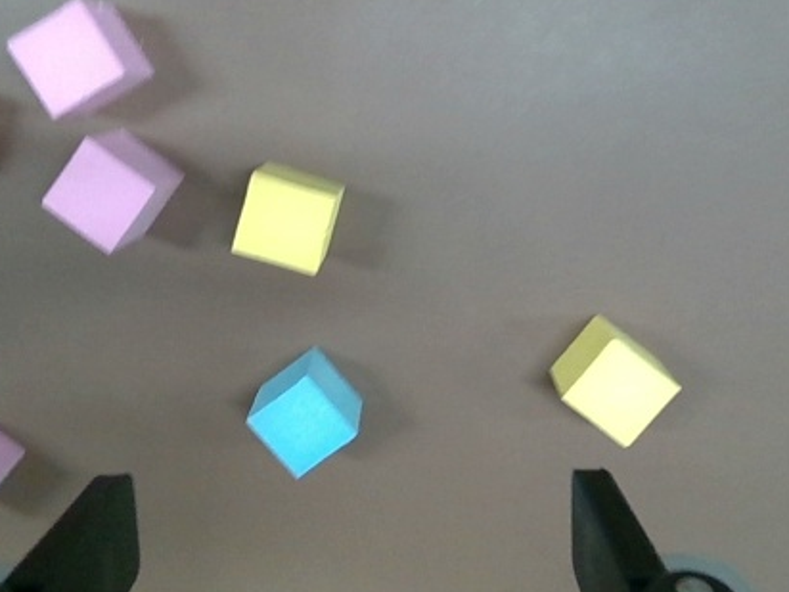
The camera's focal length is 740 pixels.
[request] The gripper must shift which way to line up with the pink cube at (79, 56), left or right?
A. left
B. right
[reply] A
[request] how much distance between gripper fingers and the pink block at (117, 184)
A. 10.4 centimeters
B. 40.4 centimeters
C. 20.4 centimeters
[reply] B
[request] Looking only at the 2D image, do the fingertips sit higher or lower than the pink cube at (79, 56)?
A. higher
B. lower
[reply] B
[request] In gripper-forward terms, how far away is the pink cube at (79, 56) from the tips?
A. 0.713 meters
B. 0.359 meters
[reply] B
